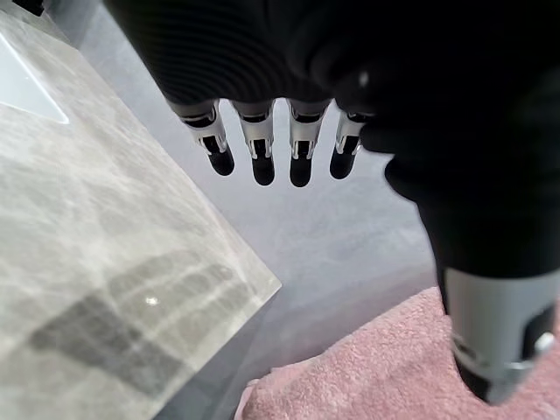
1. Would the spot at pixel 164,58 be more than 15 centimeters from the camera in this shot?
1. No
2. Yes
1
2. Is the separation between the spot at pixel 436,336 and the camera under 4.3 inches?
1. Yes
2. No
2
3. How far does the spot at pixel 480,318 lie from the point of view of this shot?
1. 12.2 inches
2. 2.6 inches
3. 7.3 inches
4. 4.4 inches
2
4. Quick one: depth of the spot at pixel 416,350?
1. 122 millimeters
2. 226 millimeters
2
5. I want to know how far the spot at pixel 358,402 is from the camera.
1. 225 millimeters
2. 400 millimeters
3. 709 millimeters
1
